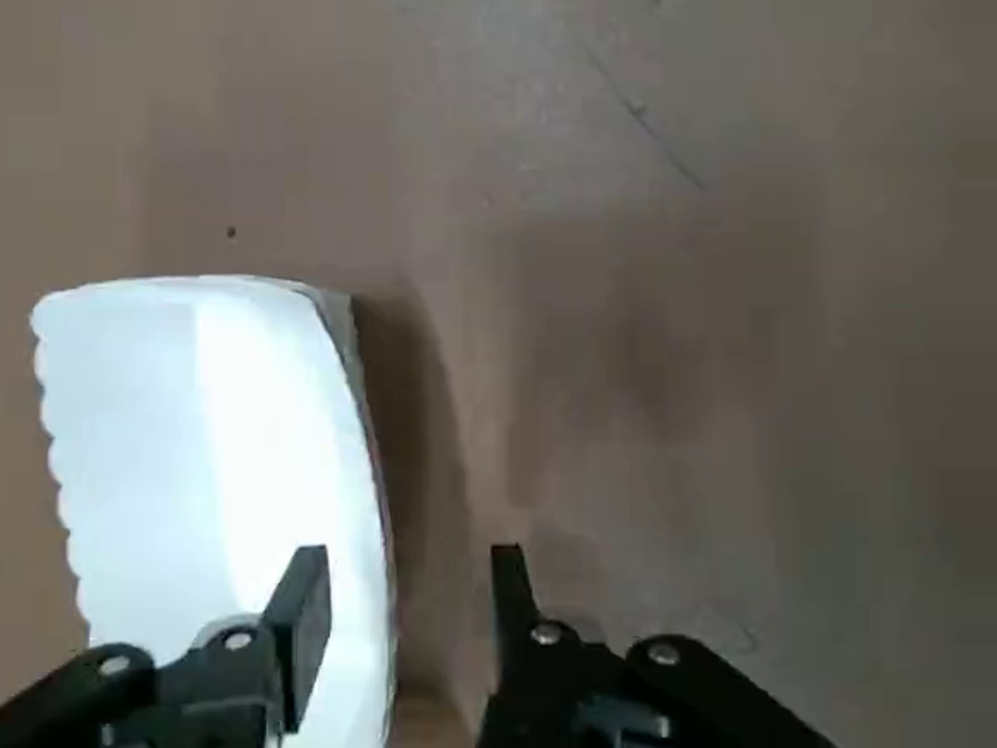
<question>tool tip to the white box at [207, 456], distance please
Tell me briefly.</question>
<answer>Measured from the fingertips, the white box at [207, 456] is 5.5 centimetres away.</answer>
